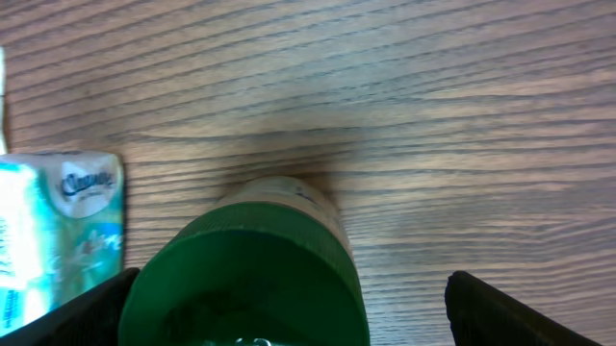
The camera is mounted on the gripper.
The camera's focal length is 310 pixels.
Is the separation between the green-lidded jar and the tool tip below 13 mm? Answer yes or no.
No
